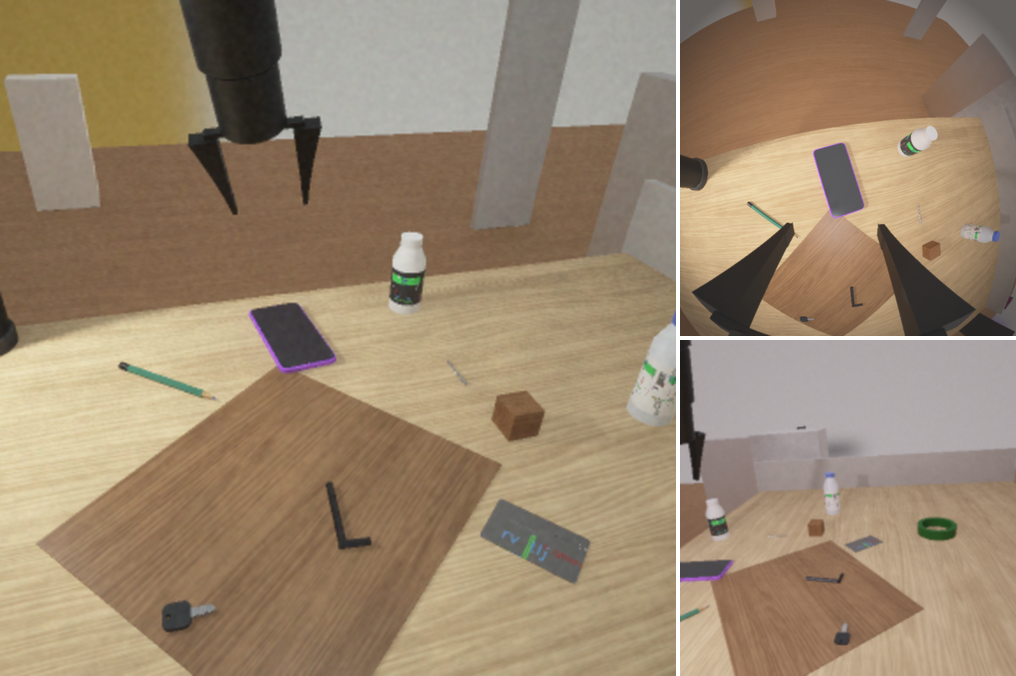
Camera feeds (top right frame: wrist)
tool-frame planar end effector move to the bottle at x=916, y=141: right 155 mm, then up 75 mm
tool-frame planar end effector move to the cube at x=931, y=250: right 224 mm, then down 183 mm
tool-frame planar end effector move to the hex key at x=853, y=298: right 28 mm, then down 300 mm
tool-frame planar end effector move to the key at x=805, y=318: left 98 mm, then down 374 mm
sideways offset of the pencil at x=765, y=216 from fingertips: left 167 mm
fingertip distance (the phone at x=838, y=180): 208 mm
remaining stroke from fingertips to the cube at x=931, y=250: 153 mm
